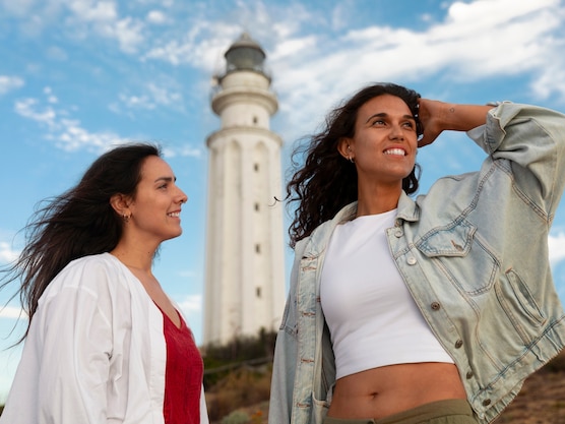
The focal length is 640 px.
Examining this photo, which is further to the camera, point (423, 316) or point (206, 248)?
point (206, 248)

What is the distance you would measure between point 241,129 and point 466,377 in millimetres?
26846

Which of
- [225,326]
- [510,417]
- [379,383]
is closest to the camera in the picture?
[379,383]

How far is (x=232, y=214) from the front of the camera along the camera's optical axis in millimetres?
28296

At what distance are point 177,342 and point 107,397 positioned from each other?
0.46 m

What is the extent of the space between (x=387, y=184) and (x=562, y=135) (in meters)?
0.88

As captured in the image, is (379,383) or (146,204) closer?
(379,383)

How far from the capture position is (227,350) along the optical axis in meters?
24.2

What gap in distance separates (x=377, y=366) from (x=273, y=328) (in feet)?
75.2

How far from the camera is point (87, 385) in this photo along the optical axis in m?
2.51

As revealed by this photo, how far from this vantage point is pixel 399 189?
3325 mm

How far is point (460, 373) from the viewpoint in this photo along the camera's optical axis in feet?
8.75

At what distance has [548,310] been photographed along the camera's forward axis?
2747 mm

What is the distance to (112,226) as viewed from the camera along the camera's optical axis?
133 inches

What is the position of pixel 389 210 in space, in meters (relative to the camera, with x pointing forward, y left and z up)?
(3.28, -0.55, 0.01)

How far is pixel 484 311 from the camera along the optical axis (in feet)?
8.93

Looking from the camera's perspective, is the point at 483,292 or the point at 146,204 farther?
the point at 146,204

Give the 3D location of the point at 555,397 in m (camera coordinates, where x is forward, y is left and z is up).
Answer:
(7.28, -3.10, -2.10)

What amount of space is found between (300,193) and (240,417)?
18.6 feet

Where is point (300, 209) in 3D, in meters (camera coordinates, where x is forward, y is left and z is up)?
(3.79, -0.11, 0.01)

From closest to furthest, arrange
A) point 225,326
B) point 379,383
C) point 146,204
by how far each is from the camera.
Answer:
point 379,383
point 146,204
point 225,326

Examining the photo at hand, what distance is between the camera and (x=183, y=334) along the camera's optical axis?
123 inches

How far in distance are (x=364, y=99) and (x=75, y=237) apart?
5.62 ft
